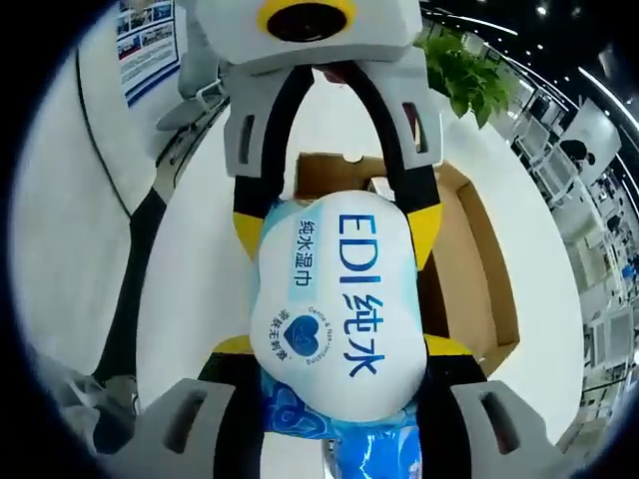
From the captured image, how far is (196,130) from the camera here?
4.628 feet

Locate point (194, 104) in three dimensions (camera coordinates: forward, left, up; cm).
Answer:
(119.0, 119.2, 118.8)

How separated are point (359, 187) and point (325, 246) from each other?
0.824ft

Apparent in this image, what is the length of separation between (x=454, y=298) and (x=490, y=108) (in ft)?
1.867

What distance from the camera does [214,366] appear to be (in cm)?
6.4

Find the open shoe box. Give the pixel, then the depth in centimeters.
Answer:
(469, 259), 26.1 centimeters

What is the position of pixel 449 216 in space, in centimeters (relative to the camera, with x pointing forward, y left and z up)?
(28.2, -17.3, 4.2)

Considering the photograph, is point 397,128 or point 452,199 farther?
point 452,199

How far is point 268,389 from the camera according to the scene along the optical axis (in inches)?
2.64

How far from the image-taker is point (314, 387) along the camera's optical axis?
66 millimetres

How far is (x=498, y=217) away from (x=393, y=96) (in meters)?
0.508

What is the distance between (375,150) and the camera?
1.438 ft

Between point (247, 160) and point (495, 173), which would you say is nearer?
point (247, 160)

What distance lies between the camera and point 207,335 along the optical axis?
0.225 metres

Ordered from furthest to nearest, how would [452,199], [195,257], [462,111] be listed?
[462,111], [452,199], [195,257]

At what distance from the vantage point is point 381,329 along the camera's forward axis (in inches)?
3.02

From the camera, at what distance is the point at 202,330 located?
0.226 metres
